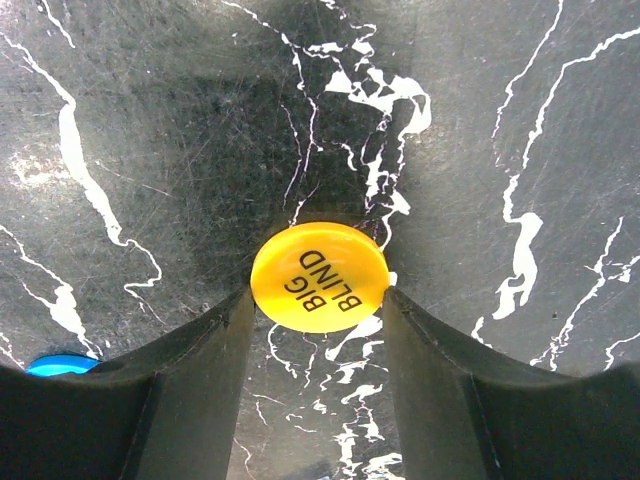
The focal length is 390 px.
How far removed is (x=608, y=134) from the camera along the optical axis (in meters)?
0.115

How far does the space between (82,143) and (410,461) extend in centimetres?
12.6

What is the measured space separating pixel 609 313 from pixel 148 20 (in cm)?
19.6

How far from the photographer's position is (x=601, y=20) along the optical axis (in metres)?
0.097

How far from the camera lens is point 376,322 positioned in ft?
0.534

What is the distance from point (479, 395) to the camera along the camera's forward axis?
0.057m

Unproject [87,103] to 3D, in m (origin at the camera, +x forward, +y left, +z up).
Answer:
(0.106, 0.064, 0.038)

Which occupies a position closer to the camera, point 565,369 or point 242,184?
point 242,184

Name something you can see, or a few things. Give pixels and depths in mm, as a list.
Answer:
- yellow BIG BLIND button [320,275]: 136 mm

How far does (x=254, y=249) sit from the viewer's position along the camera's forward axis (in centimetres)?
13.8

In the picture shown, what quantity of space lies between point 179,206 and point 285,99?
0.049 metres

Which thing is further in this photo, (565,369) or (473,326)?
(565,369)

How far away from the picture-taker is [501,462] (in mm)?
57

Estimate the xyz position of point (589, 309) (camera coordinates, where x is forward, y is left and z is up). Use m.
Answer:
(0.161, -0.112, -0.027)

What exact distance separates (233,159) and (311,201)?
0.028 m

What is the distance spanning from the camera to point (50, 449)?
1.68 inches

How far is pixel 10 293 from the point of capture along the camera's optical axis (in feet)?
0.487

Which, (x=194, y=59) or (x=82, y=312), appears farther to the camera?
(x=82, y=312)
